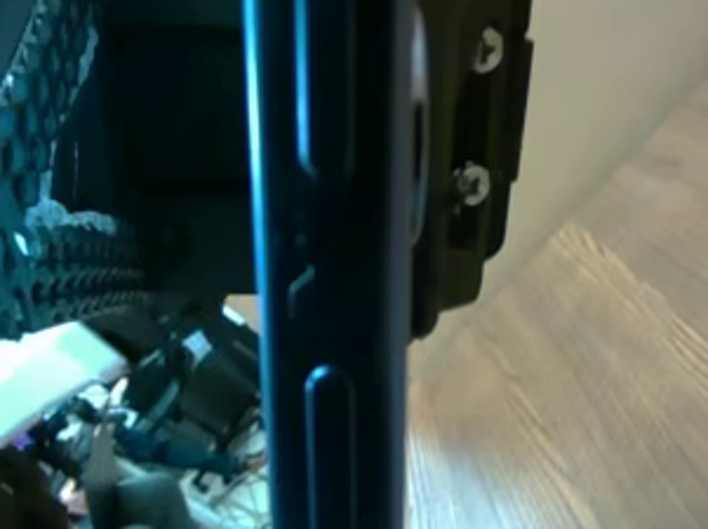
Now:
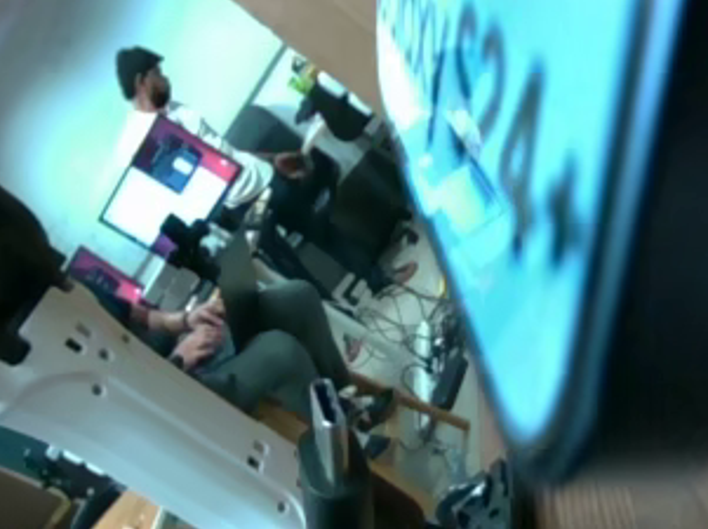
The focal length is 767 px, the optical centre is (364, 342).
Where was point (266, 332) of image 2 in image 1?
[130, 526]
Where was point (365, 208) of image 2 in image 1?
[217, 396]
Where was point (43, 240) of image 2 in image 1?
[50, 483]
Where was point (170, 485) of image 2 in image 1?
out of view
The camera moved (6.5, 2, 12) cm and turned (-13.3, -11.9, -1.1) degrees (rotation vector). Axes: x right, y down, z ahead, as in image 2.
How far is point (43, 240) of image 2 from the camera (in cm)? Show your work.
Match in image 1: (50, 483)
Lens distortion: small
Without the rotation = (50, 483) rotated by (13.3, 11.9, 1.1) degrees = (226, 296)
Disparity in x = 226 - 43 = 183 px
Pixels from centre = 226 - 364 = -138 px
Depth = (focal length · move right - pixels from centre · move ahead) / disparity = (767 · 6.5 - (-138) · 12) / 183 = (4985.5 - (-1656)) / 183 = 6641.5 / 183 = 36.3 cm
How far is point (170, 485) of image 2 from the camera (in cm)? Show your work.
Match in image 1: out of view, so can't triangulate
Estimated depth ≈ 38.6 cm
